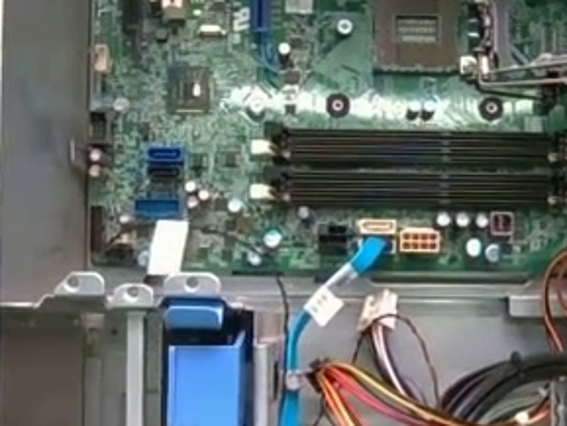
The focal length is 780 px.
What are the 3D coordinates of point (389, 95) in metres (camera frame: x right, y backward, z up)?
(0.053, -0.390, 0.058)

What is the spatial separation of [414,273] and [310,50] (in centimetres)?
12.2

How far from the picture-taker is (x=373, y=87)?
15.40 inches

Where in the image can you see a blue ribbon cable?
(291, 423)

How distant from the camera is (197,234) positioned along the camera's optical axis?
38.6cm

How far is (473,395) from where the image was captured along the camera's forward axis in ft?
1.088

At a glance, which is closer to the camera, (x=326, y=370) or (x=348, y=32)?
(x=326, y=370)

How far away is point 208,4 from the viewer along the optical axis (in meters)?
0.402

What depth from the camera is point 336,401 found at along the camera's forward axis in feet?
1.059

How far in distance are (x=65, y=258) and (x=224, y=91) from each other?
11.1cm

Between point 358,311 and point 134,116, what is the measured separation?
145 millimetres

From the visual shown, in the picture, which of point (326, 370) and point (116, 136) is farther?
point (116, 136)

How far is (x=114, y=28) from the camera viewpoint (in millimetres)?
403

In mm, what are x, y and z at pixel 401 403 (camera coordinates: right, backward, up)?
(48, -307, -77)

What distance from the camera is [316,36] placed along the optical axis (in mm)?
396

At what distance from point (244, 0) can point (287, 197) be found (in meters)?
0.101

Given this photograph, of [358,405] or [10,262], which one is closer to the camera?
[10,262]

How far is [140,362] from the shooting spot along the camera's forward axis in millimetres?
242
